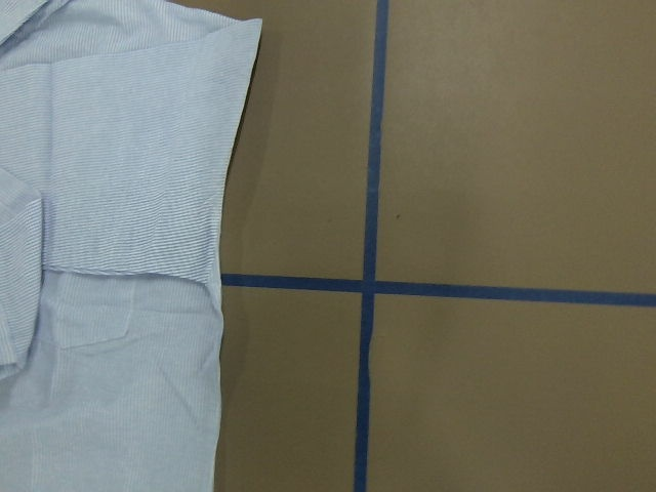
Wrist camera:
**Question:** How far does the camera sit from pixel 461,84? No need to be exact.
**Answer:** About 0.38 metres.

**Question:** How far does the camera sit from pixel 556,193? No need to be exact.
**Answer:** About 0.36 metres.

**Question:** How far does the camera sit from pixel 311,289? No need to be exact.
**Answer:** About 0.38 metres.

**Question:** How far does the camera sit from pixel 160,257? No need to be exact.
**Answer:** About 0.39 metres.

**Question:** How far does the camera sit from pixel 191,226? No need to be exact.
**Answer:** About 0.38 metres.

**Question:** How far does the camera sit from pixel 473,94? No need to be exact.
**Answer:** About 0.38 metres.

